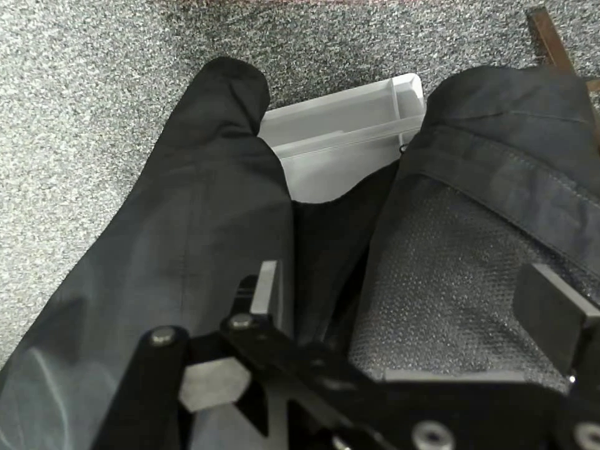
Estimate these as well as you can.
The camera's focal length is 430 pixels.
Operator: Can you estimate how far the point near <444, 243> is from the point at <144, 134>?
Robot: Straight line: 895 millimetres.
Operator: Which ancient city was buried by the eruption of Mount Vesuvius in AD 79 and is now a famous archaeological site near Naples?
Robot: Pompeii was buried by that eruption.
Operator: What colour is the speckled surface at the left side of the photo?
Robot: Grey
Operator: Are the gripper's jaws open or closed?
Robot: They look open.
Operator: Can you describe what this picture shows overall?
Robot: Dark fabric fills much of the view, with a smooth part on the left and a more textured part on the right. A translucent plastic container sits partly hidden behind it on a speckled surface. Parts of a mechanical gripper show along the bottom edge.
